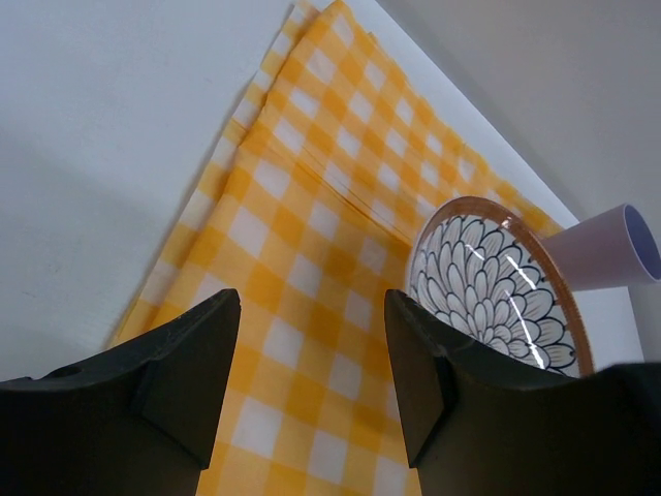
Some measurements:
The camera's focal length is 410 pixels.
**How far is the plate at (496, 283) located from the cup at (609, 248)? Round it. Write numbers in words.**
Seventeen centimetres

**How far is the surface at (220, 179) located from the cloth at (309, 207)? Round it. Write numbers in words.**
Seven centimetres

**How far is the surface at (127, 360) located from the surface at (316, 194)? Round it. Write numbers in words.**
Twenty-four centimetres

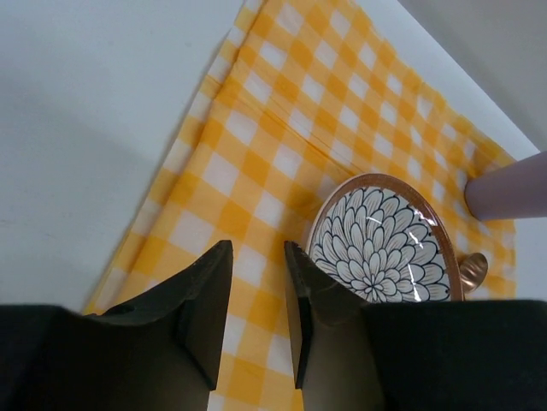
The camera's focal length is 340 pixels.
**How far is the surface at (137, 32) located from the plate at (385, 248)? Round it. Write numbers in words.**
Twenty-nine centimetres

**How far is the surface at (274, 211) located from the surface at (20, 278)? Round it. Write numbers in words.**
Seventeen centimetres

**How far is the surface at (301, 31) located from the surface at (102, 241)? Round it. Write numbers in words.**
Twenty-seven centimetres

